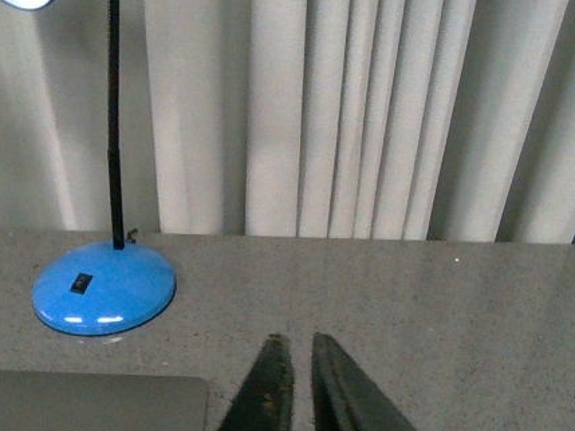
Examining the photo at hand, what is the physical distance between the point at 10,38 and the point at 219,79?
22.7cm

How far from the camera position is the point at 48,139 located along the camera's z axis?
563mm

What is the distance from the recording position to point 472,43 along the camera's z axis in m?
0.556

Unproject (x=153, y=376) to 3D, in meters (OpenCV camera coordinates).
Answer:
(-0.106, 0.128, 0.411)

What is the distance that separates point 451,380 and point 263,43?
34.8cm

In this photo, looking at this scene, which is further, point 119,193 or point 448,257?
point 448,257

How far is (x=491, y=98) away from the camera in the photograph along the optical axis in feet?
1.878

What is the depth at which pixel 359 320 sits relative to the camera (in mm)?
506

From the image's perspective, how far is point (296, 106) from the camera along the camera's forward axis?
54.3 cm

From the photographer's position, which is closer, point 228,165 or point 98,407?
point 98,407

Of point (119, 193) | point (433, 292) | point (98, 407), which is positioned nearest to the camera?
point (98, 407)

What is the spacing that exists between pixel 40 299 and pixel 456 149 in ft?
1.536

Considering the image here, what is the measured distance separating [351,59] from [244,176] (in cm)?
18.8

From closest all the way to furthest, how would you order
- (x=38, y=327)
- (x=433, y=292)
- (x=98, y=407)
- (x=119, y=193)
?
(x=98, y=407)
(x=38, y=327)
(x=119, y=193)
(x=433, y=292)

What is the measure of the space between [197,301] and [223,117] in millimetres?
201

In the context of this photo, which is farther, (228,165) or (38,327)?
(228,165)

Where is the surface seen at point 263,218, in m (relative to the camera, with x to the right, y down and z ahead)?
(-0.029, 0.004, 0.625)

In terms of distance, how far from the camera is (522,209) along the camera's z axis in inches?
25.84

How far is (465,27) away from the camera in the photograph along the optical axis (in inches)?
19.95

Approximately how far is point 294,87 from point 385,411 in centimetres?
47.9

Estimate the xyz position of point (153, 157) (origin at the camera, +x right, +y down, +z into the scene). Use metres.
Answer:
(-0.153, -0.066, 0.601)

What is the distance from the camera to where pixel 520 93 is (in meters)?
0.552

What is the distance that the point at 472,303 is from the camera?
541 mm
